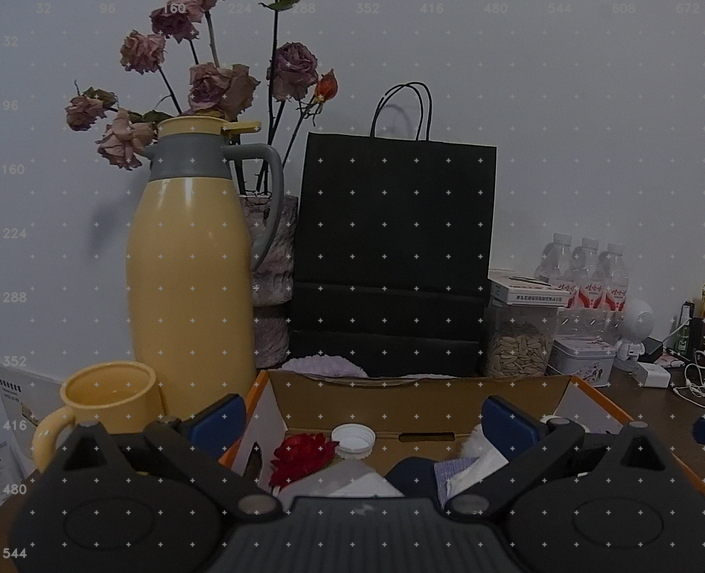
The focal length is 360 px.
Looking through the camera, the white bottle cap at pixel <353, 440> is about 30.7cm away.
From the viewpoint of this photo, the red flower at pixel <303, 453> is 23.7cm away.
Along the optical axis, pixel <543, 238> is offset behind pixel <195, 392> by 23.9cm.
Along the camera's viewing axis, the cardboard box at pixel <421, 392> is 33.0cm out.
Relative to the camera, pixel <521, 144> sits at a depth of 52.5cm.
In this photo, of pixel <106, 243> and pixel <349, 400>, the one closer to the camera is pixel <349, 400>.
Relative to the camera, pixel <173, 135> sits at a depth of 29.8cm.
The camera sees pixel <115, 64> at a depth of 51.0cm.
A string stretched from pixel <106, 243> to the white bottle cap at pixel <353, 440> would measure 59.2cm.
